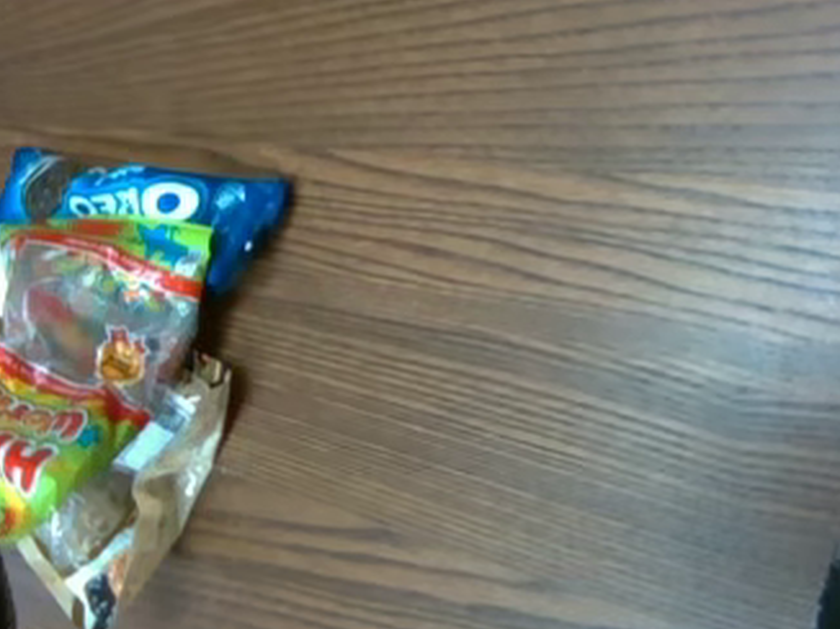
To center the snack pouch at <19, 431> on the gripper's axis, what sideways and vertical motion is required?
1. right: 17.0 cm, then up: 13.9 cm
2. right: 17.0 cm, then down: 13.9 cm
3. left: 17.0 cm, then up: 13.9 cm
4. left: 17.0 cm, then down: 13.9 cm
4.

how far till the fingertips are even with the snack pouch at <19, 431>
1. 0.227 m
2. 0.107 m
1.

